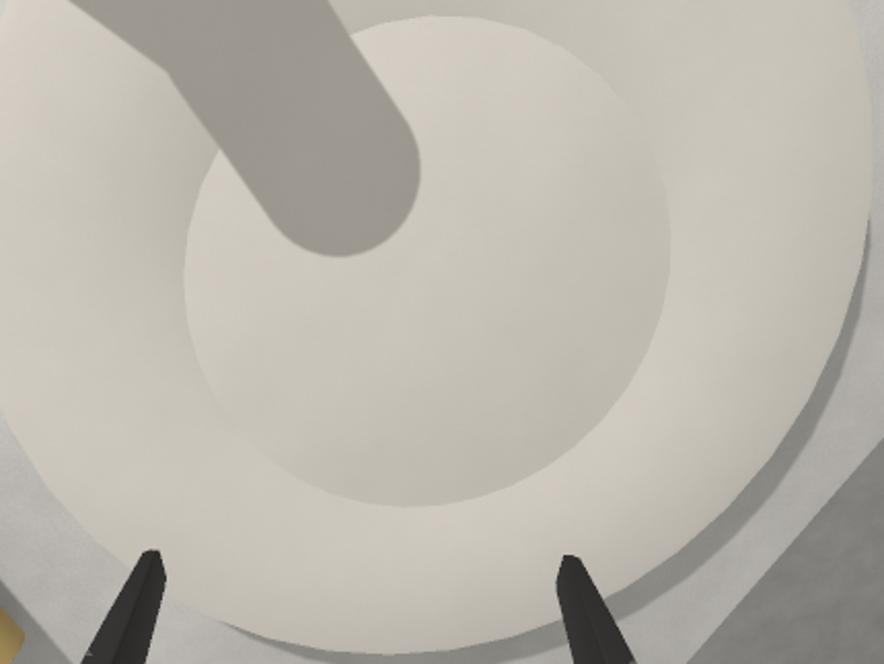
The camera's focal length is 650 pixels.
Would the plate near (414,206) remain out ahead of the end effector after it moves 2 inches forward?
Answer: yes
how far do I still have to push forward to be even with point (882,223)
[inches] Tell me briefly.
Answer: To be level with point (882,223), the gripper must still advance 4.4 inches.
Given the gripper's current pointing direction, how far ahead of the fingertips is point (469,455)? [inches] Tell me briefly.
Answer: The remaining forward travel before the fingers are even with point (469,455) is 2.9 inches.
